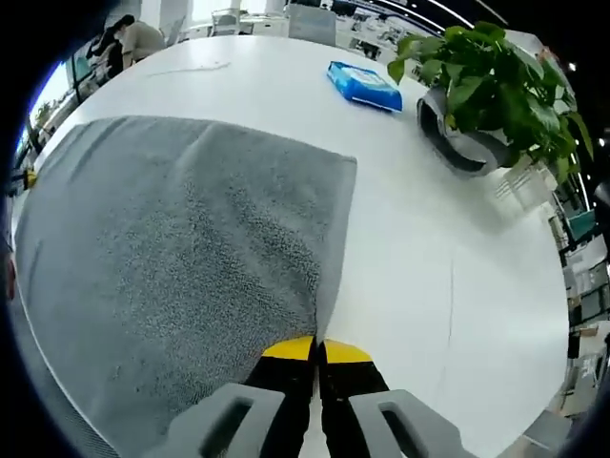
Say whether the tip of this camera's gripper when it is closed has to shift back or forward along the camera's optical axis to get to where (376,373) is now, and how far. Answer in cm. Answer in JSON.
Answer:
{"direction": "back", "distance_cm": 6.0}

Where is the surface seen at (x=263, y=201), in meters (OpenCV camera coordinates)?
(-0.038, -0.032, 0.147)

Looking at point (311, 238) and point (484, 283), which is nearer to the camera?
point (311, 238)

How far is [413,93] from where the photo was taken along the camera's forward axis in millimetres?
414

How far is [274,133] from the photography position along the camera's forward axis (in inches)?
7.36

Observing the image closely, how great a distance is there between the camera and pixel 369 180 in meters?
0.185

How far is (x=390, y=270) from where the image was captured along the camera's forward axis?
0.487 ft

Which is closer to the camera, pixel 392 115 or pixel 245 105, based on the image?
pixel 245 105

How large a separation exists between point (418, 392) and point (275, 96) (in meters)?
0.371

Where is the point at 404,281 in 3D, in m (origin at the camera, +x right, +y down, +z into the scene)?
(0.073, 0.029, 0.148)

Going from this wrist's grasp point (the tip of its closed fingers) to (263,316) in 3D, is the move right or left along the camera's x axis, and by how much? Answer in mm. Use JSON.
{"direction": "left", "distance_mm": 42}

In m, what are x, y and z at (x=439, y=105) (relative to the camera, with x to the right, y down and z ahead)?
(0.181, -0.199, 0.193)

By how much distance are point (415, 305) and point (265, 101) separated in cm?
29.0

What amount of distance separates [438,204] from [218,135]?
0.844 ft

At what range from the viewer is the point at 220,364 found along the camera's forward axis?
9.6 cm

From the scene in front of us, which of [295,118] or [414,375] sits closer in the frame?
[414,375]

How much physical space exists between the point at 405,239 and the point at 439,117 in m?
0.209

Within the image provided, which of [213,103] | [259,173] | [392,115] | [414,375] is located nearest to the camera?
[414,375]

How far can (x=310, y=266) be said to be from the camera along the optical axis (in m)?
0.132

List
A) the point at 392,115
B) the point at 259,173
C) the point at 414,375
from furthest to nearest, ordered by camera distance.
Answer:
the point at 392,115
the point at 259,173
the point at 414,375

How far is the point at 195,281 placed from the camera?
11.4 cm

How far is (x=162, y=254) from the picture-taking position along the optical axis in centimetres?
11.4

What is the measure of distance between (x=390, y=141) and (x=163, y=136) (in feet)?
0.935

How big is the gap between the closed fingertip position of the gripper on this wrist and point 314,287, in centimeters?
3.0

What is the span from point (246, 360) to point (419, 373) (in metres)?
0.128

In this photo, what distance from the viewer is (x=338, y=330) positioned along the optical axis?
4.80 inches

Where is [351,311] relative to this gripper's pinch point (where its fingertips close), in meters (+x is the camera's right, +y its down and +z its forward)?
(0.014, -0.010, 0.001)
